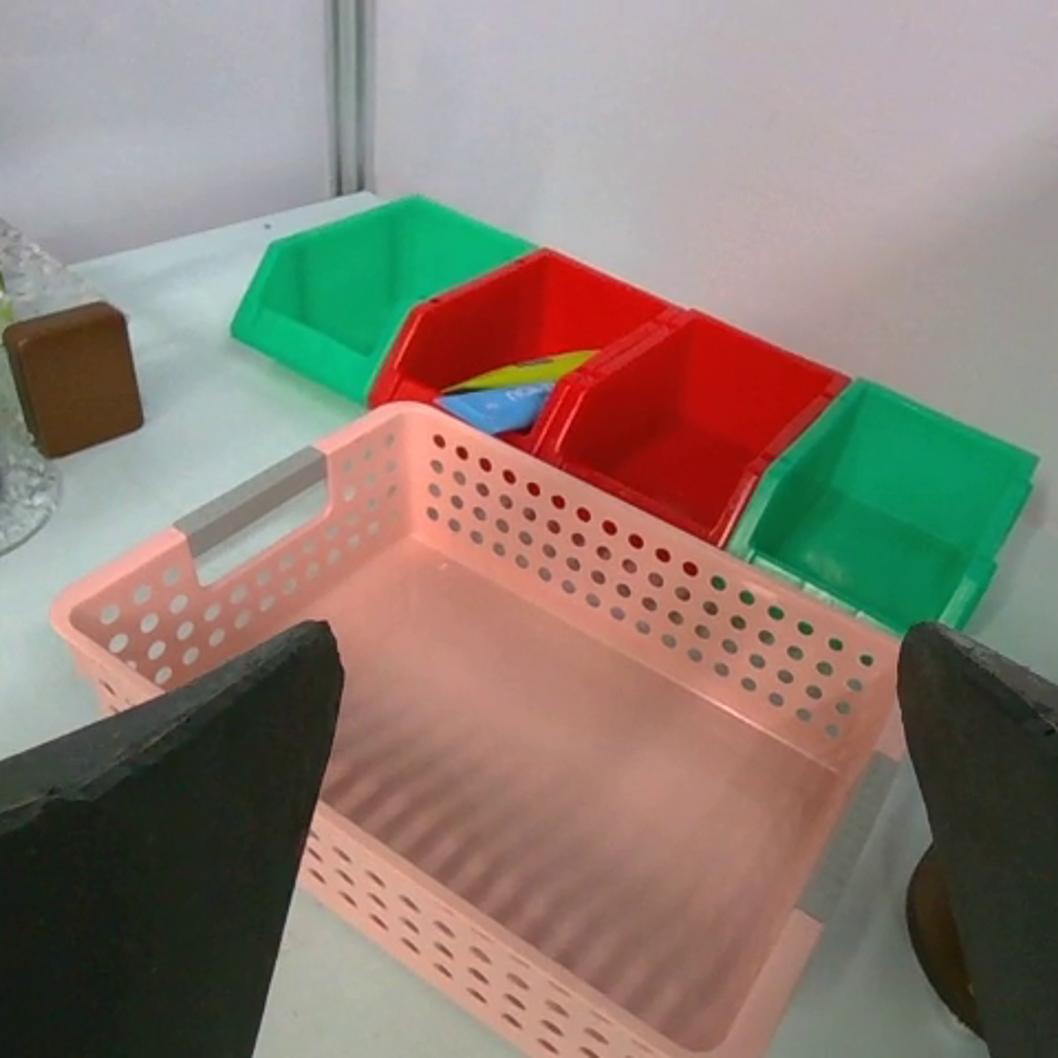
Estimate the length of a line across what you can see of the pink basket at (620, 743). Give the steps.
True size ≈ 29.5 cm
Opposite edges: (128, 554), (832, 906)
Size in the image = sqrt((832 - 128)^2 + (906 - 554)^2) = 787 px
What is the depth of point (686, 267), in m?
0.754
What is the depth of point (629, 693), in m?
0.466
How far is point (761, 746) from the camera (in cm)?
45.2
